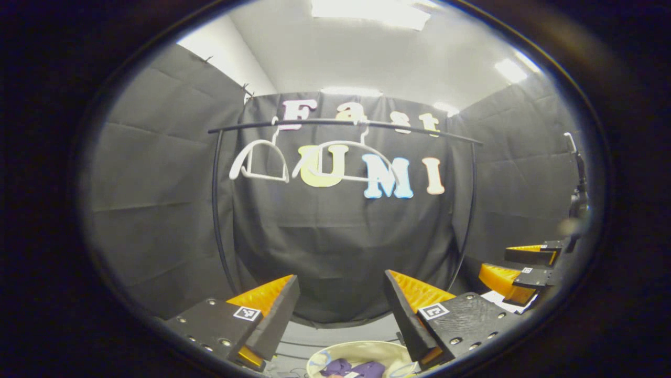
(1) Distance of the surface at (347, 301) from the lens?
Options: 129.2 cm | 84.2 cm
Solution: 84.2 cm
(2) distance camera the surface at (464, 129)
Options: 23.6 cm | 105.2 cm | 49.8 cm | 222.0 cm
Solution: 105.2 cm
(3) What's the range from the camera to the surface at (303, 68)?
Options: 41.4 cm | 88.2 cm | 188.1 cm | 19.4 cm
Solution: 188.1 cm
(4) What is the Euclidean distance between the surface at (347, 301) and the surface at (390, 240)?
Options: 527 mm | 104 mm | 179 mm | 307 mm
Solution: 527 mm
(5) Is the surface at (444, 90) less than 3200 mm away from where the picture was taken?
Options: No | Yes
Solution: Yes
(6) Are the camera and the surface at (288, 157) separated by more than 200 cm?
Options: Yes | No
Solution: No
